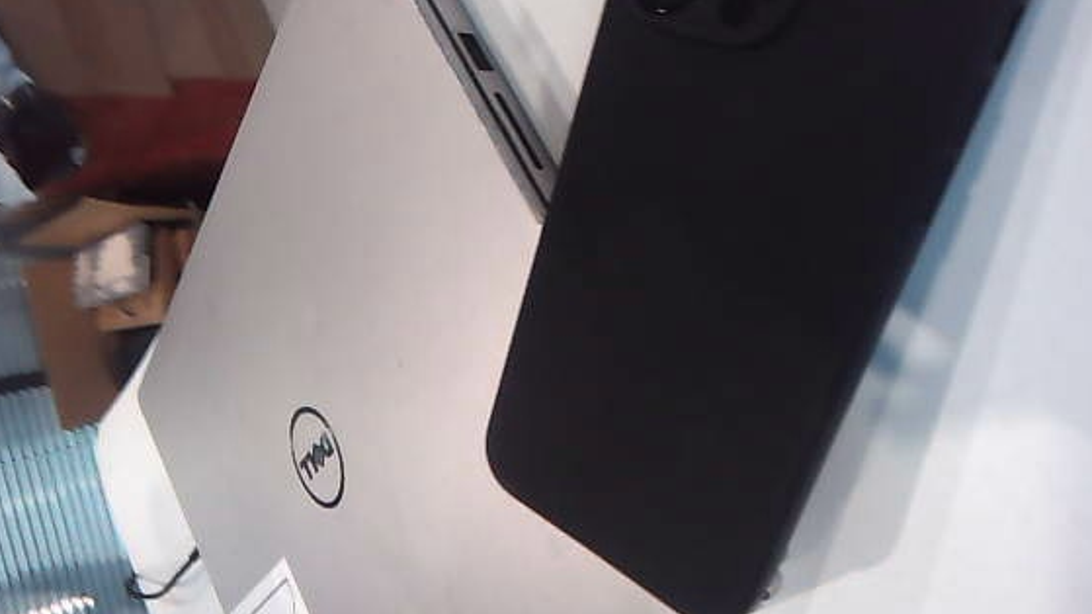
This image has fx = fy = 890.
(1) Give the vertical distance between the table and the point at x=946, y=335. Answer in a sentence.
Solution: Its height is 0.0 cm.
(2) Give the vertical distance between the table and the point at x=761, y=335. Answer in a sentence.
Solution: Its height is 2.0 cm.
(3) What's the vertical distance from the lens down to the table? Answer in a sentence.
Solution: The camera is at 17.2 cm.
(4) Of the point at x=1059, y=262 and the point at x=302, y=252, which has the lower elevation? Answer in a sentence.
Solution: It's the point at x=1059, y=262.
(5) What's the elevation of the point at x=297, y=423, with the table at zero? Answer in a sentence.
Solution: Its height is 2.0 cm.
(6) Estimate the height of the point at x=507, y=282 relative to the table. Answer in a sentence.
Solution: It's 2.0 cm up.
